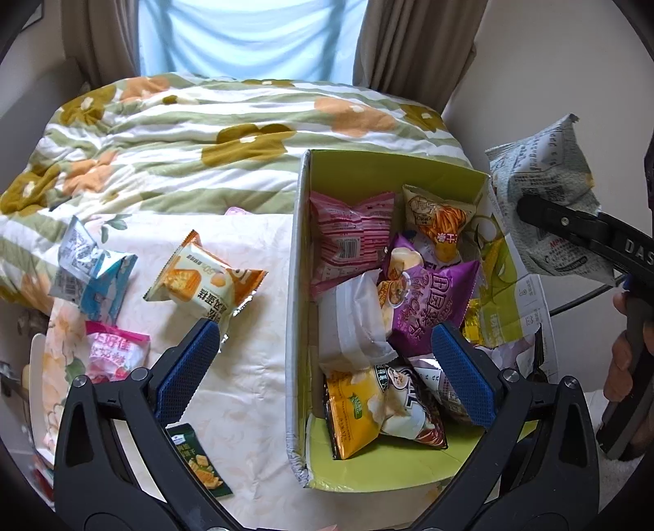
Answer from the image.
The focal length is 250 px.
Is pixel x=259, y=101 or pixel x=193, y=197 the nearer one?
pixel x=193, y=197
Pick the nearer of the green cardboard box at pixel x=299, y=311 and the orange-and-white cracker pack at pixel x=204, y=282.
the green cardboard box
How far into the scene is pixel x=267, y=419, counting from the camera?
219 mm
Give me the depth of pixel x=225, y=291.
238 mm
Which lies at the greater depth: pixel x=468, y=87 or pixel x=368, y=247?
pixel x=468, y=87
Tell me the distance from the camera to pixel x=291, y=437.
120 mm
Estimate the real-world distance between pixel x=368, y=247 and the orange-and-white cracker pack at pixel x=204, y=282.
176 mm
Measure how far the green cardboard box at pixel x=299, y=311 and pixel x=193, y=197 are from each other.
529 mm
